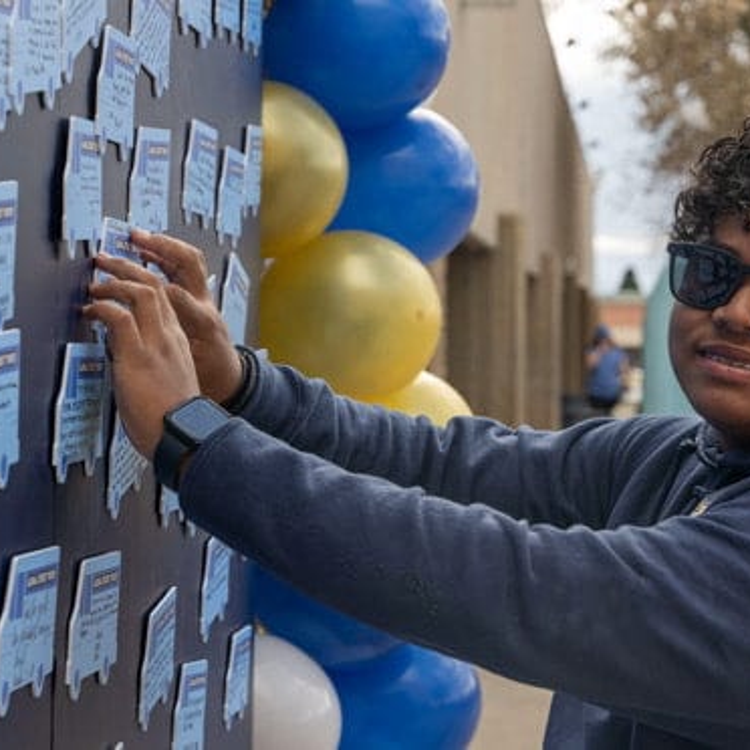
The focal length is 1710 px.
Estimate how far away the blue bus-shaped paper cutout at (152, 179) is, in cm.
232.6
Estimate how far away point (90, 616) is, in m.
2.180
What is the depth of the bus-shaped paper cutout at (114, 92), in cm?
215.0
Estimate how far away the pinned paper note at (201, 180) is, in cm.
258.0
